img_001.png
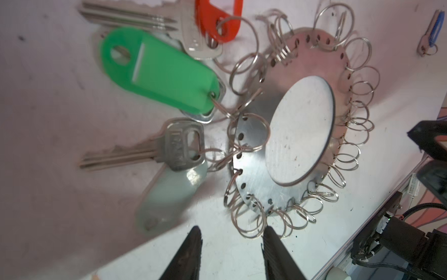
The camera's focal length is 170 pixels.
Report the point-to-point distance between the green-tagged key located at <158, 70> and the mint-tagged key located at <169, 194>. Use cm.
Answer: 5.9 centimetres
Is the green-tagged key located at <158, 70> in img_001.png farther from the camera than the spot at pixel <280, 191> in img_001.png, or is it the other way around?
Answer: The spot at pixel <280, 191> in img_001.png
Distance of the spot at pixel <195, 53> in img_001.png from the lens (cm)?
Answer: 8.1 centimetres
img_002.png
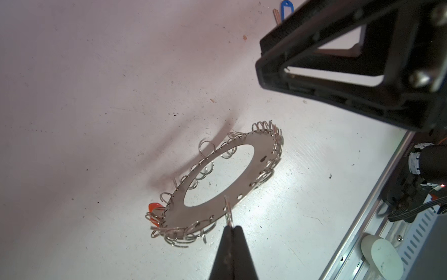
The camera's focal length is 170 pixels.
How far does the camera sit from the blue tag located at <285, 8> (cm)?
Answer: 28.1 centimetres
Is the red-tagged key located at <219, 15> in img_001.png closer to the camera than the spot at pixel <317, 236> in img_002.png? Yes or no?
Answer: Yes
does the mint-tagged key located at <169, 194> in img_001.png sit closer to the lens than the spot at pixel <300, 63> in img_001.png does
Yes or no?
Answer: Yes
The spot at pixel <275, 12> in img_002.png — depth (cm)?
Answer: 27.9 centimetres
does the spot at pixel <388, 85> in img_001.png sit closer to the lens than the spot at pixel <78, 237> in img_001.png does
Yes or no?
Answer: No
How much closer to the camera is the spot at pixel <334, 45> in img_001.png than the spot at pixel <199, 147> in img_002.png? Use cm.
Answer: 11.8 centimetres
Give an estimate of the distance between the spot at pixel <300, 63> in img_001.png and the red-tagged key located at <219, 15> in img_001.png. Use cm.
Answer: 6.8 centimetres
